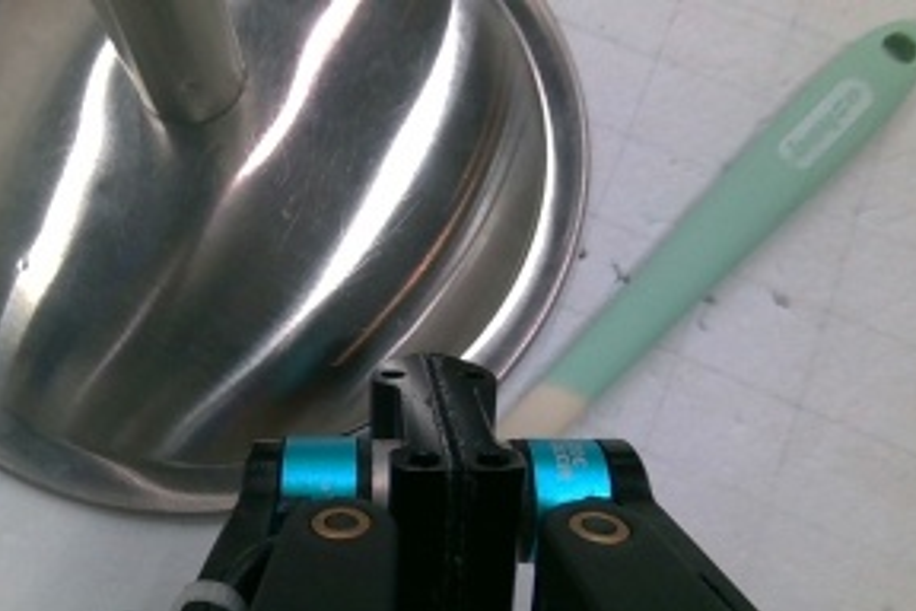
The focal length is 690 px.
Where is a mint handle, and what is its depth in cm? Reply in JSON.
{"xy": [736, 205], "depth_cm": 12.9}
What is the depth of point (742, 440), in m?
0.13
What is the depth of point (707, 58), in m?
0.14
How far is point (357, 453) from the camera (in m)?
0.08
